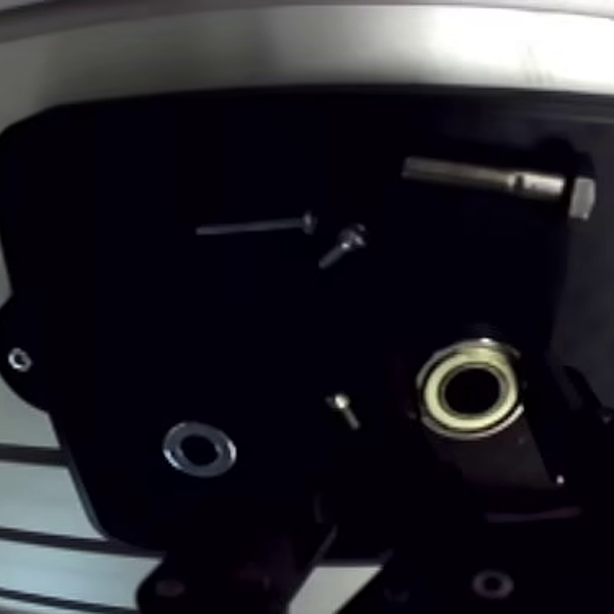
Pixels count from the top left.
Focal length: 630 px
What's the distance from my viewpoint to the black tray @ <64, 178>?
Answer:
154 mm, roughly.
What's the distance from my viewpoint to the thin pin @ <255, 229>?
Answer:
158 mm, roughly.
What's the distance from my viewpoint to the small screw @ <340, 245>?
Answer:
158 mm, roughly.
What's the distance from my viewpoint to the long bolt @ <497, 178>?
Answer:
145 mm, roughly.
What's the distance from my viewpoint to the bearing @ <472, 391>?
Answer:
181 mm, roughly.
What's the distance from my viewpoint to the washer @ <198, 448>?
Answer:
196 mm, roughly.
